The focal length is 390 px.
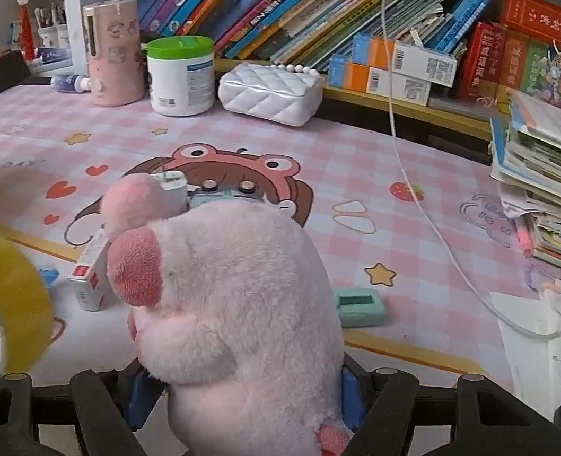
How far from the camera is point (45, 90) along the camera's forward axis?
636 millimetres

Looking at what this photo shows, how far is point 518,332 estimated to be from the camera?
0.27m

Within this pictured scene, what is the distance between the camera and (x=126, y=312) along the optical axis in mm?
260

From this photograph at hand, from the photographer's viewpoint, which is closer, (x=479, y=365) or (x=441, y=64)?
(x=479, y=365)

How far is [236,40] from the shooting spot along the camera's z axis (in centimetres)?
60.9

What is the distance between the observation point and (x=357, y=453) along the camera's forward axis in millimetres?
59

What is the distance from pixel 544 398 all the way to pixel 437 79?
42.8 cm

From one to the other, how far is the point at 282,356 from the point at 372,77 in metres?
0.51

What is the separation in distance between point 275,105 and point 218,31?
0.23m

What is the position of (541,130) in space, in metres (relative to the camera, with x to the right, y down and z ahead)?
(0.235, -0.091, 0.291)

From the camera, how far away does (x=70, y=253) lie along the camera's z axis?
300 millimetres

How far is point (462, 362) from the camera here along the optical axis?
0.25 meters

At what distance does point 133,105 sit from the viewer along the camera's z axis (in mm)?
555

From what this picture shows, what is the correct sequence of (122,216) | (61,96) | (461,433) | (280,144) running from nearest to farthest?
1. (461,433)
2. (122,216)
3. (280,144)
4. (61,96)

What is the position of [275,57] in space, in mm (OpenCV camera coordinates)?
(-4, -287, 622)

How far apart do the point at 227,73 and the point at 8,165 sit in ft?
1.03

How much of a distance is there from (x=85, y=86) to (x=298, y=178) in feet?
1.45

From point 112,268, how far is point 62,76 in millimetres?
678

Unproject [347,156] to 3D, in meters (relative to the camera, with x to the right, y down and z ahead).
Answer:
(0.081, -0.086, 0.466)

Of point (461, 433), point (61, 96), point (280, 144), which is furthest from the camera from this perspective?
point (61, 96)

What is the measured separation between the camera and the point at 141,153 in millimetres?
438

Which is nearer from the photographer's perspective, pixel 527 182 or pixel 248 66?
pixel 527 182

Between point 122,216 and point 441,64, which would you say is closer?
point 122,216
